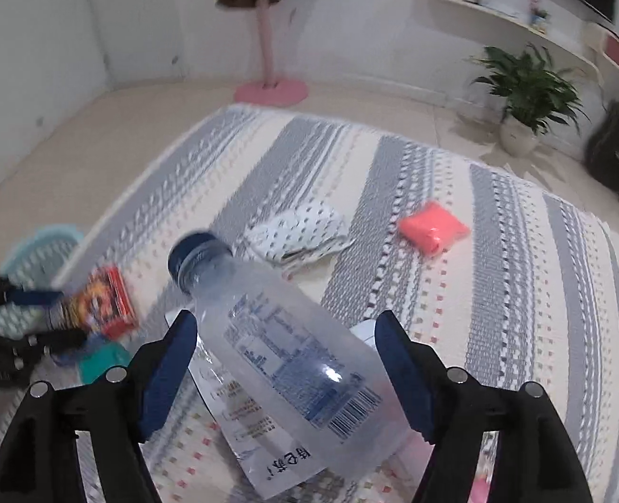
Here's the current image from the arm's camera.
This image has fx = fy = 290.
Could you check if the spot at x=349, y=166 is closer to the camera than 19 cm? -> no
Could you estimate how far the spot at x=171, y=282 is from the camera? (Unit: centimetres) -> 22.8
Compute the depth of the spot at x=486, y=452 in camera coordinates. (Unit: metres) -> 0.145
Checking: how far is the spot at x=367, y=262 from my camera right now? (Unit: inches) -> 9.5
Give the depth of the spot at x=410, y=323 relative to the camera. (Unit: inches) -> 8.3
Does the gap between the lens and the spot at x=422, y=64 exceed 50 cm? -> yes
